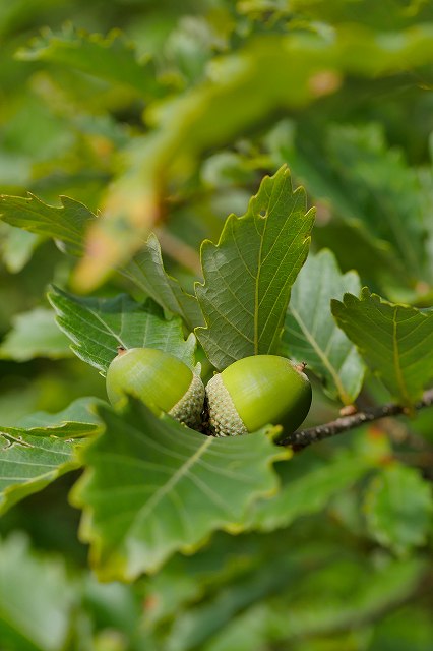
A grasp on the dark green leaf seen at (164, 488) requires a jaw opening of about 1.7 inches.
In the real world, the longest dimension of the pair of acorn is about 1.8 inches.
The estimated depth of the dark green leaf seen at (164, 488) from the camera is 10.1 inches.
